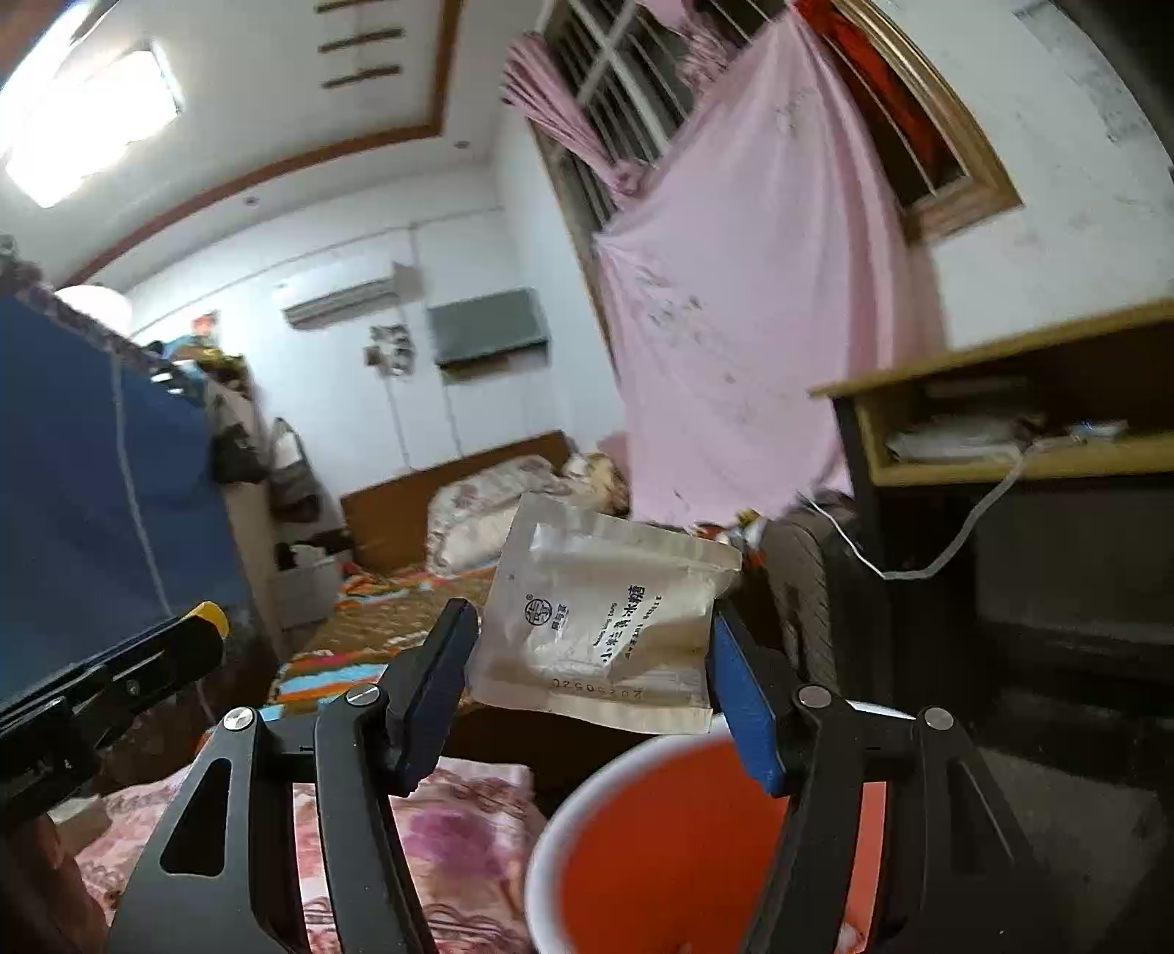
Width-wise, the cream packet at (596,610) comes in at 5.8 cm.
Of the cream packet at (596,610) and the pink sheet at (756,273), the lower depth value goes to the cream packet.
